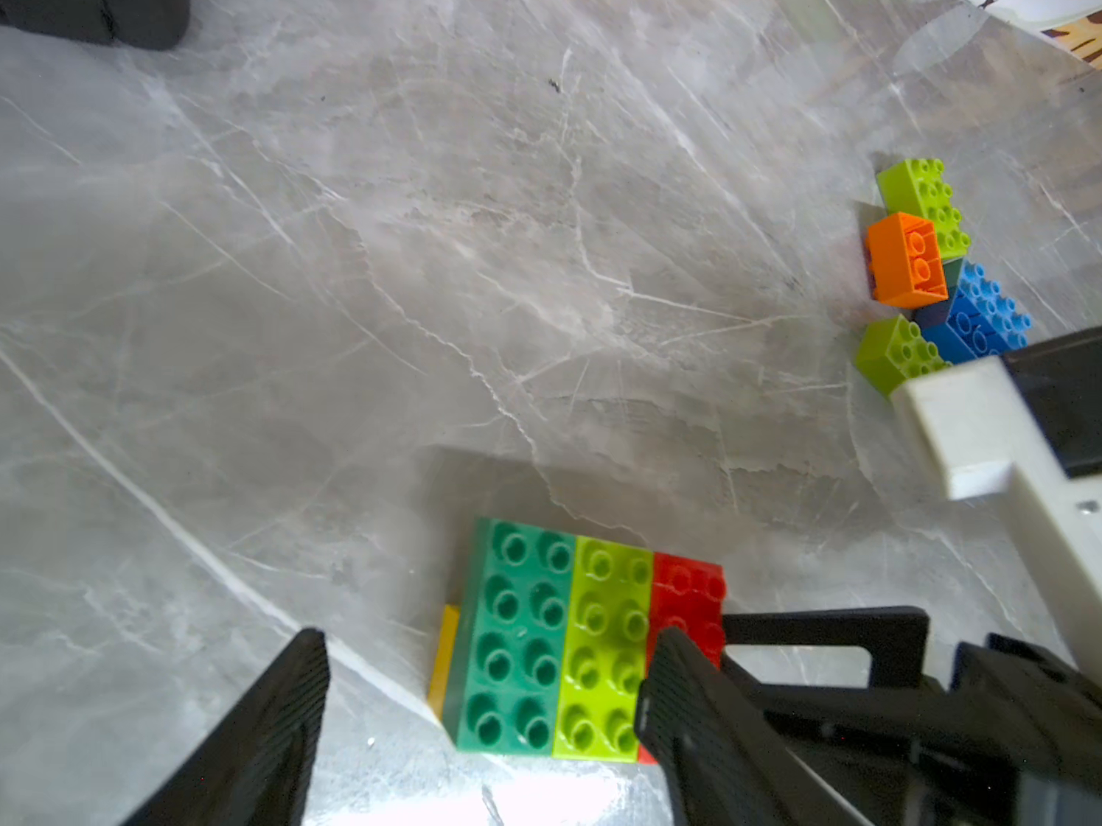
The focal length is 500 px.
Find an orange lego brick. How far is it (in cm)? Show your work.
Position in the image: (907, 268)
Opposite edges: (895, 214), (913, 308)
Size in pixels = √((913 - 895)² + (308 - 214)²) = 96 px
Physical size ≈ 5.4 cm
Distance from the camera = focal length × physical size / size in pixels = 500 × 5.4 / 96 = 28.1 cm
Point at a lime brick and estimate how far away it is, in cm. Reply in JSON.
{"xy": [612, 588], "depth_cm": 17.1}
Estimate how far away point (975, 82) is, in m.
0.408
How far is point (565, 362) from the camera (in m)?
0.227
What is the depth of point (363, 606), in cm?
18.0
